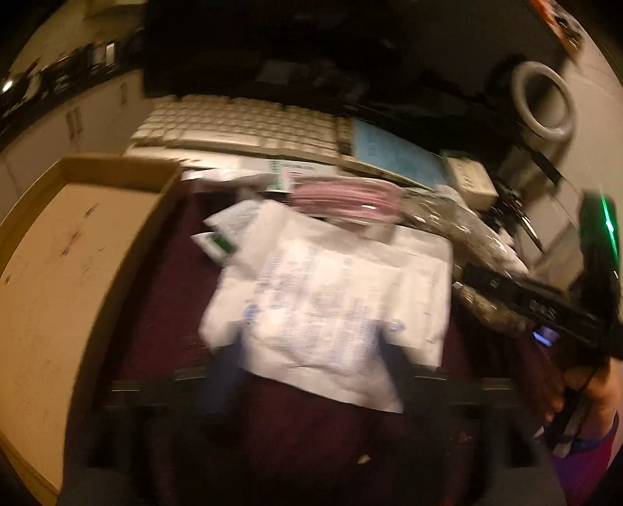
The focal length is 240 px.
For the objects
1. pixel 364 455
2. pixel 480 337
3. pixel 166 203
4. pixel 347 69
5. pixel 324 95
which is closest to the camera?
pixel 364 455

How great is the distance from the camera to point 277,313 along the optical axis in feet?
0.447

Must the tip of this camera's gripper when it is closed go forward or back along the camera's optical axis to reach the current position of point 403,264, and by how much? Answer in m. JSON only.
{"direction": "forward", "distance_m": 0.044}

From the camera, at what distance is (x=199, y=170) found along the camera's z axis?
9.65 inches

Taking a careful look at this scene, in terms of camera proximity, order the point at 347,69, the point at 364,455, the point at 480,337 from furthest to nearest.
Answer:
the point at 347,69, the point at 480,337, the point at 364,455

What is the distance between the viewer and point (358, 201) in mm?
170

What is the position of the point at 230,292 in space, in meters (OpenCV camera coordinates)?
(-0.050, 0.019, 0.143)

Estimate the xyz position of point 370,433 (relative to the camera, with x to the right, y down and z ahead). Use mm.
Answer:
(39, 111, 123)

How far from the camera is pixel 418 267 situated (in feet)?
0.580

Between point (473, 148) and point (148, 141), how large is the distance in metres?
0.541

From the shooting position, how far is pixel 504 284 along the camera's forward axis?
0.145 metres

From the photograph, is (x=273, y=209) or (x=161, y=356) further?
(x=273, y=209)

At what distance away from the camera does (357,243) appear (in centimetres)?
17.6

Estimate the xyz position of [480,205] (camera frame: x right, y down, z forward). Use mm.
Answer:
(279, -94, 314)

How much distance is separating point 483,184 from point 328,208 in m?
0.303

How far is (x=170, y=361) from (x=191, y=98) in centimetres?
36.6

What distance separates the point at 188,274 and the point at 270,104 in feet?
0.969

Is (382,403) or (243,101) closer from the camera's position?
(382,403)

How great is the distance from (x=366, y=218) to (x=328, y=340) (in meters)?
0.092

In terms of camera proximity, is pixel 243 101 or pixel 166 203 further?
pixel 243 101

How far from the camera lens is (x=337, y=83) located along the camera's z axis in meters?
0.293

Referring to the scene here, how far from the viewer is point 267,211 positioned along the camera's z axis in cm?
17.0

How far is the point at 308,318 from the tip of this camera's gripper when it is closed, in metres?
0.007

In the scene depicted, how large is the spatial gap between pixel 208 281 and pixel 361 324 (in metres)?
0.111

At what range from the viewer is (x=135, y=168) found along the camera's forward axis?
177mm

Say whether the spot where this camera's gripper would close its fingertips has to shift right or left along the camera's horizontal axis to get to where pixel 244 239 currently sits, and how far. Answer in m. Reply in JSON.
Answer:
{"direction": "left", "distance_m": 0.043}

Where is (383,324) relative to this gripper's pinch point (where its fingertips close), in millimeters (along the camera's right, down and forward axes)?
(45, 4, 9)
